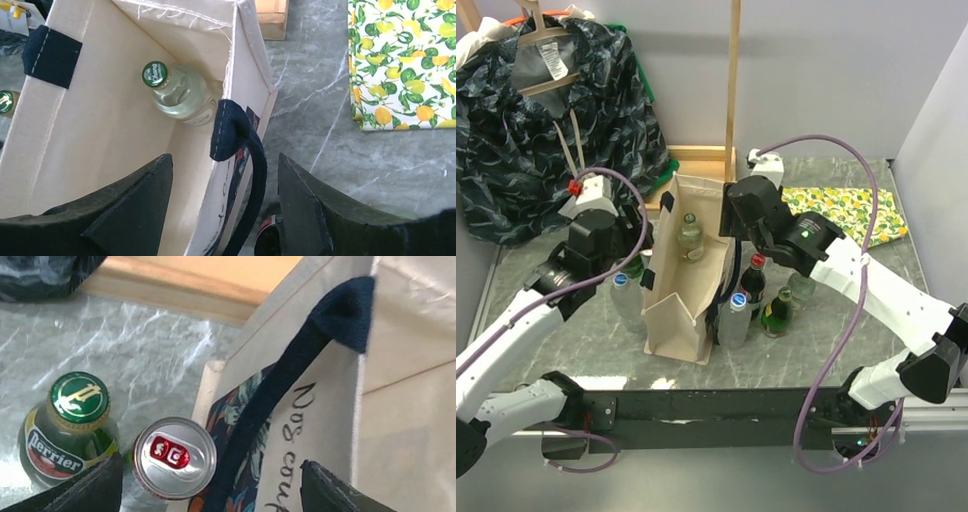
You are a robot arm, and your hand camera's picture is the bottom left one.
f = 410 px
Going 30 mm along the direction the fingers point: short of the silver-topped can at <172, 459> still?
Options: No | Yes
Yes

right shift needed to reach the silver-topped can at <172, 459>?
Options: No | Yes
No

